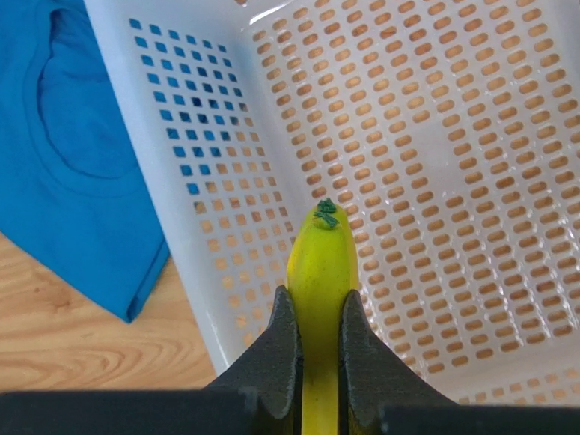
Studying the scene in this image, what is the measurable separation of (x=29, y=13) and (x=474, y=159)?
343 millimetres

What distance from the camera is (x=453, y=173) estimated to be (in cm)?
29.3

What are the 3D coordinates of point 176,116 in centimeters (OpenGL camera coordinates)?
(-6.0, 5.4, -26.7)

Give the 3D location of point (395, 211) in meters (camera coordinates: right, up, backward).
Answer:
(0.068, 0.004, -0.307)

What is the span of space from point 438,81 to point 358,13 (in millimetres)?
68

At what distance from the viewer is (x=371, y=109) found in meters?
0.310

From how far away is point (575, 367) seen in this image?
264mm

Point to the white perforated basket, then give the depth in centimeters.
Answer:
[145,112], 25.3 centimeters

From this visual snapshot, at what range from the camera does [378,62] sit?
1.011ft

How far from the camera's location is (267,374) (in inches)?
3.37

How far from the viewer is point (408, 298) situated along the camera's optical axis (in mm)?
304

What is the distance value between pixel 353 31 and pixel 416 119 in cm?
7.0

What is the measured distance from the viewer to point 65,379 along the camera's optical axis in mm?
412

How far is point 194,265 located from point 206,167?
6.1 centimetres

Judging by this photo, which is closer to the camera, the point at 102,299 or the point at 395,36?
the point at 395,36

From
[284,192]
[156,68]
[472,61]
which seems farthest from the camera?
[284,192]

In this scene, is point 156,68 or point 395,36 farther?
point 395,36

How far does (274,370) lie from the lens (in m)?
0.087
